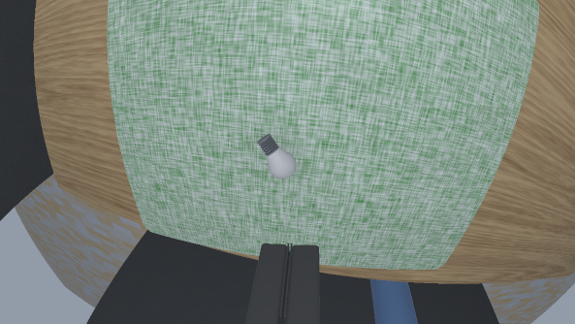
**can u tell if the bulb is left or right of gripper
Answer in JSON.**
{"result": "left"}

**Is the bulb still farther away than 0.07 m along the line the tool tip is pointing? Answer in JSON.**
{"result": true}

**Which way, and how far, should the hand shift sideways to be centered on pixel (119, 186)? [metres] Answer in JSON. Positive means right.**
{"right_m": -0.252}

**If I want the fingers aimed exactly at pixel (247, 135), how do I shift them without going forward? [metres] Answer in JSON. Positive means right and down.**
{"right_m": -0.049, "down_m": -0.020}

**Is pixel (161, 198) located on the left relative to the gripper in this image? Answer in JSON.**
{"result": true}

